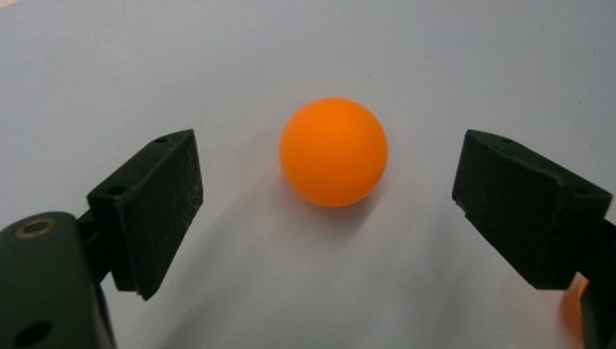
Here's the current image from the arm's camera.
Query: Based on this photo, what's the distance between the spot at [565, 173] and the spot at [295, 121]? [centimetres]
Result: approx. 7.4 centimetres
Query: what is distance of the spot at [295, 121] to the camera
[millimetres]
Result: approx. 107 millimetres
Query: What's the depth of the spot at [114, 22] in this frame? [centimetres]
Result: approx. 16.7 centimetres
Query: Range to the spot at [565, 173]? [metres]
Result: approx. 0.069 metres
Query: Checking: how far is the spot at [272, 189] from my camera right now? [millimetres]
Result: approx. 130 millimetres
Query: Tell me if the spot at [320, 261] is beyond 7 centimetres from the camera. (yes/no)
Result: yes
